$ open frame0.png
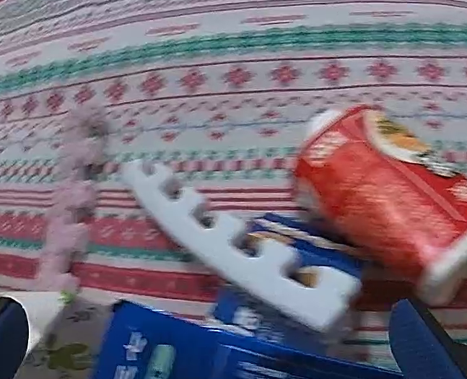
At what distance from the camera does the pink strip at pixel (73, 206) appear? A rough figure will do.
26 cm.
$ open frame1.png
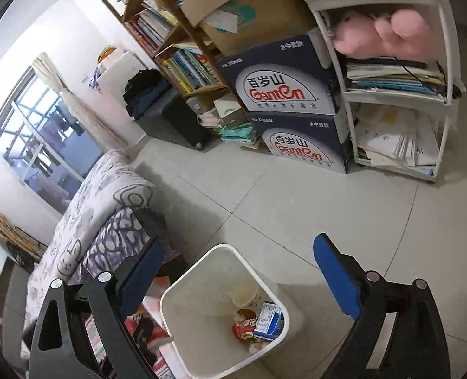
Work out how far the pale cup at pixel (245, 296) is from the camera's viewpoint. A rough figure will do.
46 cm.
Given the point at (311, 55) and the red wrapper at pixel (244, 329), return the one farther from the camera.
The red wrapper at pixel (244, 329).
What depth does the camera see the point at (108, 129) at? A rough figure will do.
197 cm.
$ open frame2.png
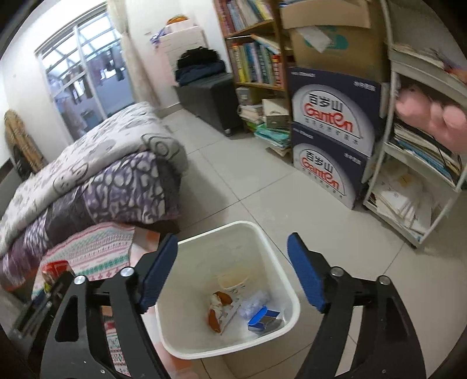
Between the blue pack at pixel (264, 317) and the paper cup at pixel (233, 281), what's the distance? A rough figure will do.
15 cm.
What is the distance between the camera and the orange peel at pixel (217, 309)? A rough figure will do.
44 cm.
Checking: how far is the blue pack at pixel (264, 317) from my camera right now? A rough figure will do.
30 cm.
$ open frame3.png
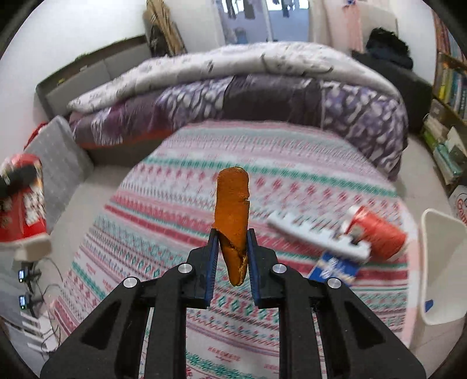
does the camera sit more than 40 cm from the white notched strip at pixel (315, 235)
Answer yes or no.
No.
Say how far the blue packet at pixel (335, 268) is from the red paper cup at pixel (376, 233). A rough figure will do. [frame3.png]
7 cm.
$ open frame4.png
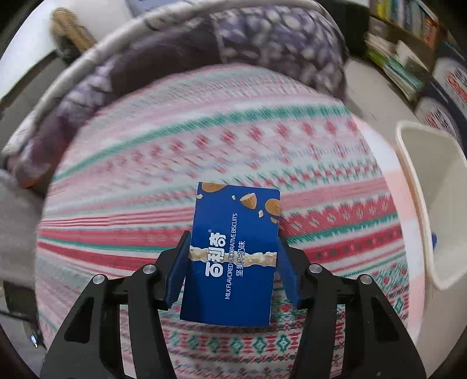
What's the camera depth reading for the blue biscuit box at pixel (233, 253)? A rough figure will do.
10 cm.
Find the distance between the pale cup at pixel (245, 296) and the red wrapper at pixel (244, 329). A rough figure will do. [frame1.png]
10 cm.
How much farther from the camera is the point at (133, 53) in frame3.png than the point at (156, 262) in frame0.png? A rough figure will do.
114 cm.
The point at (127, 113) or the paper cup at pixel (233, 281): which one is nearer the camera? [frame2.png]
The paper cup at pixel (233, 281).
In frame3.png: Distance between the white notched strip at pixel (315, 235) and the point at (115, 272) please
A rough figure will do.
32 cm.
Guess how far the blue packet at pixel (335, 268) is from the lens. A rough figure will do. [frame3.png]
18 cm.
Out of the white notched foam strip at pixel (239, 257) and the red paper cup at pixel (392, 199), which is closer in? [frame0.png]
The red paper cup.
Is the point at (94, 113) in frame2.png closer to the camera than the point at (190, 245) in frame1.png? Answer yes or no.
No.
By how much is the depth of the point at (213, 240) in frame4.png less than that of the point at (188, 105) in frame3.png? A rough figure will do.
39 cm.
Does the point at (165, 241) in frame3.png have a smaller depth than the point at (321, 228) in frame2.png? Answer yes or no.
Yes.
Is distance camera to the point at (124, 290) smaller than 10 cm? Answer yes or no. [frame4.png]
Yes.
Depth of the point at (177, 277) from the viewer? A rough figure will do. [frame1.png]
69 cm.
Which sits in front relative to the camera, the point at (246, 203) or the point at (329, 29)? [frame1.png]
The point at (329, 29).
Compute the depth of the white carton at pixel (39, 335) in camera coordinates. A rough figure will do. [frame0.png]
15 cm.
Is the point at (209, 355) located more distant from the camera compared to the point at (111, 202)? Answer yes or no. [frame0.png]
No.
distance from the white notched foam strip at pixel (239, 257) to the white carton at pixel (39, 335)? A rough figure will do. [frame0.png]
9 cm.
